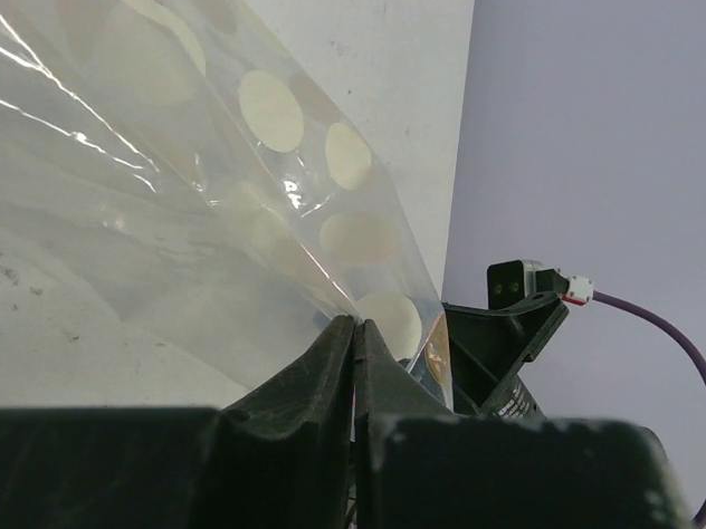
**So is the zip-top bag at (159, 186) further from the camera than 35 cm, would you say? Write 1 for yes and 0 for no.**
0

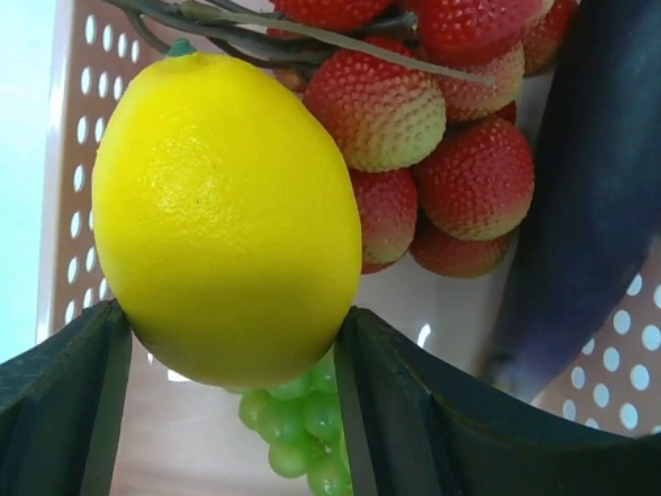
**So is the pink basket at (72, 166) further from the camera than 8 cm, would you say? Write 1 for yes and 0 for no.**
1

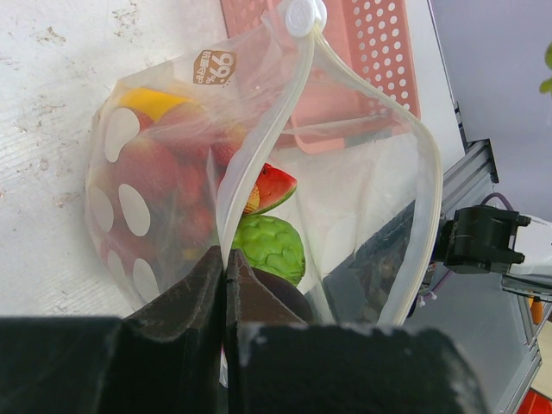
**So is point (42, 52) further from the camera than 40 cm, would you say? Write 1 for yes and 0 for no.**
0

